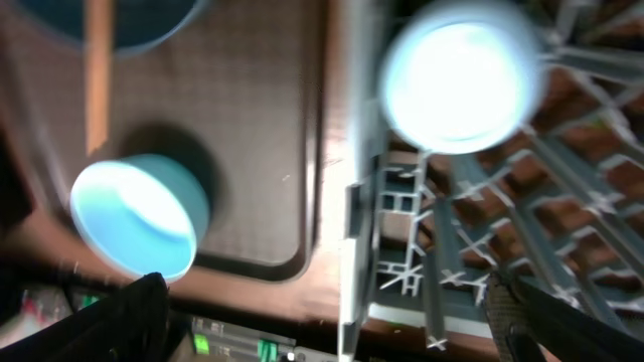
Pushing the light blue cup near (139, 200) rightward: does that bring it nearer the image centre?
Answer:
Yes
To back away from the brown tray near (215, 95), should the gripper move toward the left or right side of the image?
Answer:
Right
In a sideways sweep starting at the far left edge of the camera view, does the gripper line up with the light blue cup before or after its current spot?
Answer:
Before
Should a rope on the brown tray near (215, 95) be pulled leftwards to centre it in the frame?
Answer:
No
